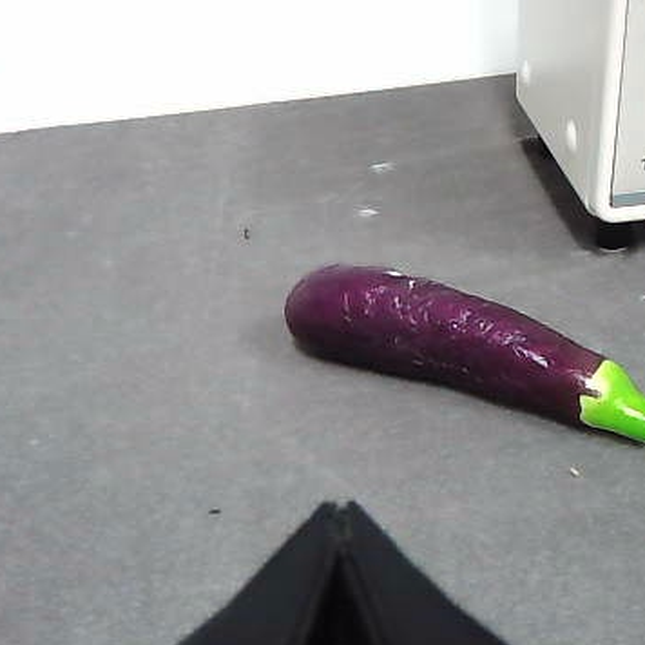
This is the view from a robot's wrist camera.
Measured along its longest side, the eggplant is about 157 mm.
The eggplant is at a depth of 331 mm.
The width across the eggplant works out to 39 mm.
